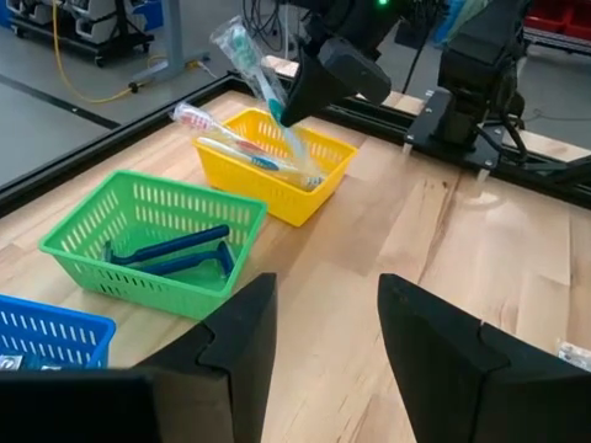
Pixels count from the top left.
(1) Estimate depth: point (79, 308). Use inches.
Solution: Maybe 12.7in.
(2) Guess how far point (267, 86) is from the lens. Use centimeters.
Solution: It's about 36.7cm away.
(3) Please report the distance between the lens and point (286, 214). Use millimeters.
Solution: Its depth is about 422mm.
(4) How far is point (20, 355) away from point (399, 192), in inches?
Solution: approx 16.1in
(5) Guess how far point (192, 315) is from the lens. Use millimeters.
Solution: Somewhere near 321mm.
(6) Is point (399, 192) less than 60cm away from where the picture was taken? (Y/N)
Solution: Y
